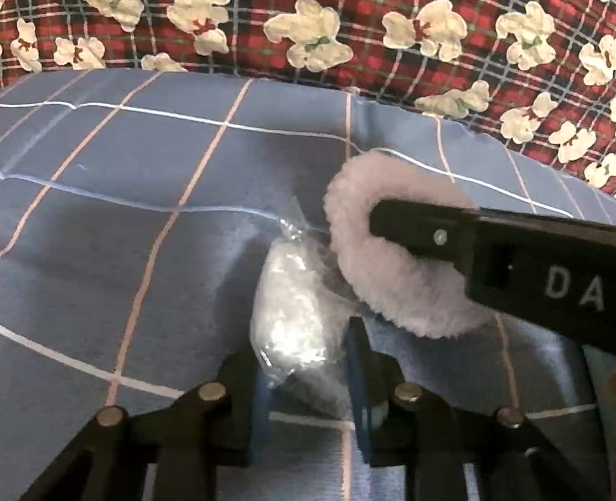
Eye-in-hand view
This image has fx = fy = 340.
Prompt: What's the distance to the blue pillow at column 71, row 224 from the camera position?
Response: approximately 5.7 inches

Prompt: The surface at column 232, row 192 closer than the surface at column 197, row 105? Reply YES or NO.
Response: YES

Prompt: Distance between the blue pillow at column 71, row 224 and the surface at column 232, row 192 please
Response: approximately 3.6 inches

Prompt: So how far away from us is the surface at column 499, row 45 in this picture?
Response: approximately 8.9 inches

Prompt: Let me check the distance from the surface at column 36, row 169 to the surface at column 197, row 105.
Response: approximately 5.2 inches

